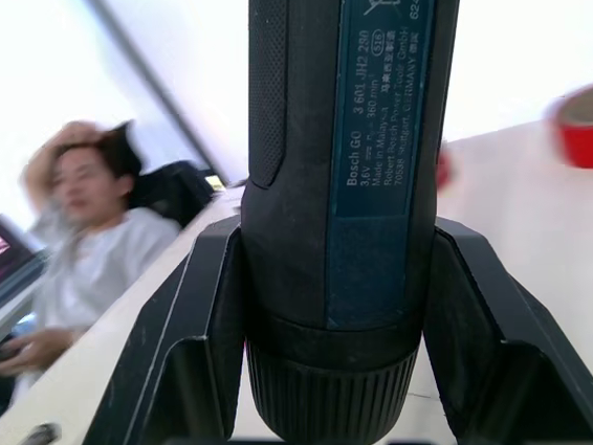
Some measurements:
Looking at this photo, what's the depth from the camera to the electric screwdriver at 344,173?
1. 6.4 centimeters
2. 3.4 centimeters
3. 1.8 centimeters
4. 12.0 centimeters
1.
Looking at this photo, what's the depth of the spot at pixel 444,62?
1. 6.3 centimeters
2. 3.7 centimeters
1.
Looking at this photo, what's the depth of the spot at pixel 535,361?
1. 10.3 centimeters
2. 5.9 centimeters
2.
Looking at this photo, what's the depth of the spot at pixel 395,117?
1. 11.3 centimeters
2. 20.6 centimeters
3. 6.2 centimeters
3.
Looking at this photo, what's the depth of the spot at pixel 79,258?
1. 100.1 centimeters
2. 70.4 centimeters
1.
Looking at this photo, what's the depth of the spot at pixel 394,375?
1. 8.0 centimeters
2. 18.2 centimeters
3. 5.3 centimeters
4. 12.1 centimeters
1.
